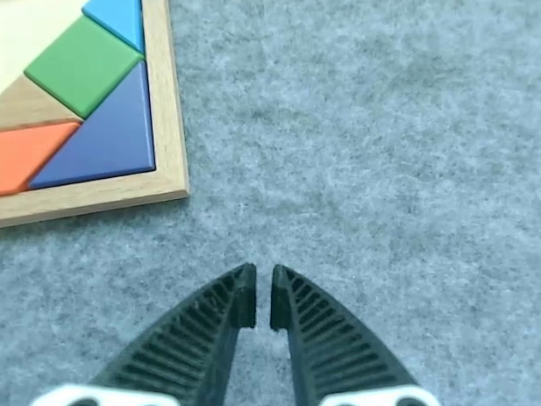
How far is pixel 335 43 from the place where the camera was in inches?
6.85

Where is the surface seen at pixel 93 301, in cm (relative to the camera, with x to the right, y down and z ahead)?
(-6.6, 3.6, 15.0)

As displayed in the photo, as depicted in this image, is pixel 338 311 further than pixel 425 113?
No

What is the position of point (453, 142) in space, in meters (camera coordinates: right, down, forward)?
(0.075, -0.025, 0.161)

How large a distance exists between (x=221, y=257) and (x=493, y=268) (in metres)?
0.10

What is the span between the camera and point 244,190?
0.16 m

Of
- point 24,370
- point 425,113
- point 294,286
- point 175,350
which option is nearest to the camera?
point 175,350

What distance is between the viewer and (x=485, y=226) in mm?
152

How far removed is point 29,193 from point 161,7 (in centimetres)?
9.5

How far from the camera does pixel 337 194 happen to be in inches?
6.17

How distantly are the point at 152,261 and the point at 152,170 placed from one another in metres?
0.04

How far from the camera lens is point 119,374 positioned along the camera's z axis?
0.08 m

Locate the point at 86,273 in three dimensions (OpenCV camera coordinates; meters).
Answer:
(-0.070, 0.027, 0.153)

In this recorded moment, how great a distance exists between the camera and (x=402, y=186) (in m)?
0.16

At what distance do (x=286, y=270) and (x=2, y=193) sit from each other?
115mm

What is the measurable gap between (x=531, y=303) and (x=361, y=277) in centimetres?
6.3

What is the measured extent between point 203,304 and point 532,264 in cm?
12.4

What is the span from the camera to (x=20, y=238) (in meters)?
0.16

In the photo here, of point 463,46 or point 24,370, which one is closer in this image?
point 24,370

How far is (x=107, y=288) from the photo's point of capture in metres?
0.15

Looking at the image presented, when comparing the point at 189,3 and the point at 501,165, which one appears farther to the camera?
the point at 189,3

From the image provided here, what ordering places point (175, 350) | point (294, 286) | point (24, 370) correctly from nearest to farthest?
1. point (175, 350)
2. point (294, 286)
3. point (24, 370)

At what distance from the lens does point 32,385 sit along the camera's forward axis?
5.62 inches
